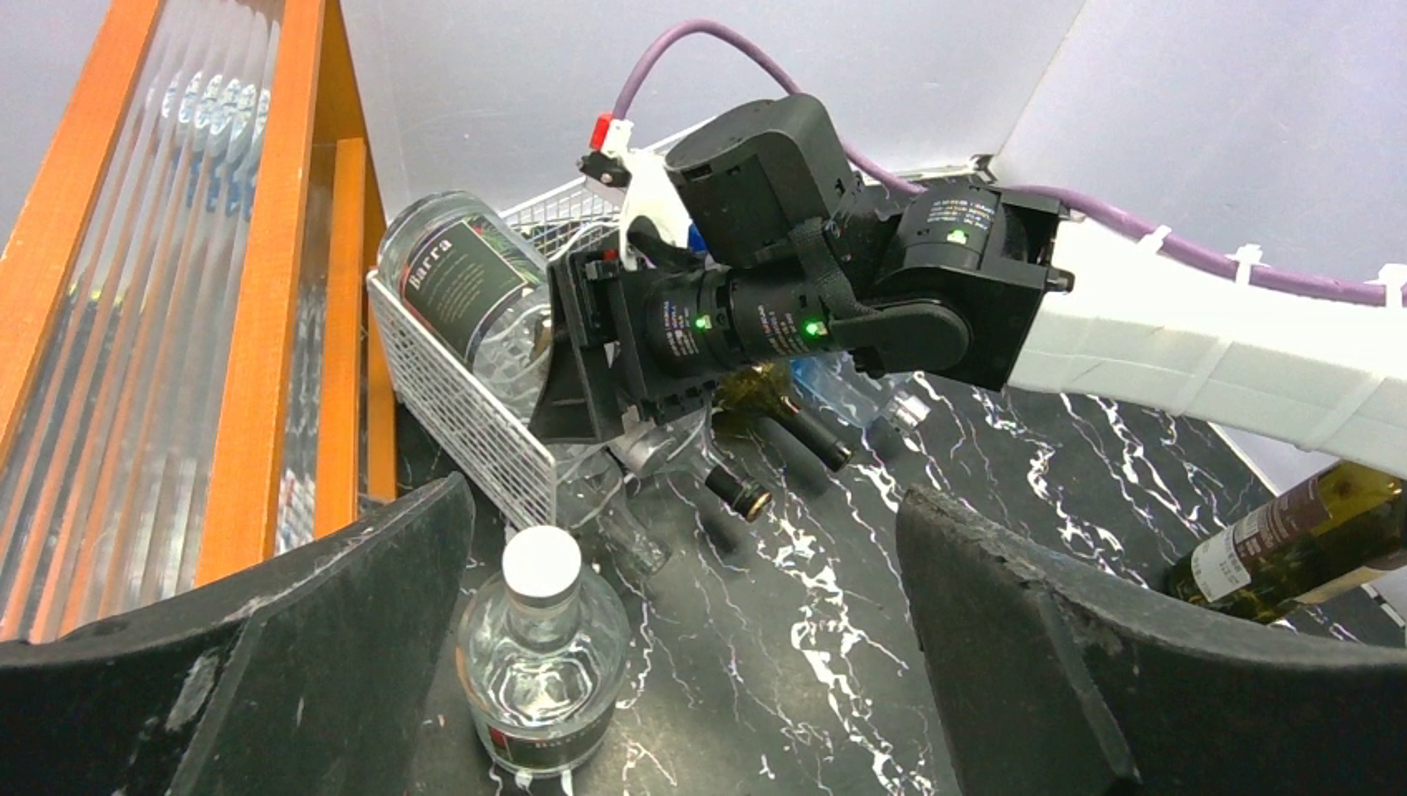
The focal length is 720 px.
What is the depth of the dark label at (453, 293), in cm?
46.8
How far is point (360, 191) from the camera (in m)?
0.532
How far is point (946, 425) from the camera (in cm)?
69.2
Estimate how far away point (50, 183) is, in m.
0.297
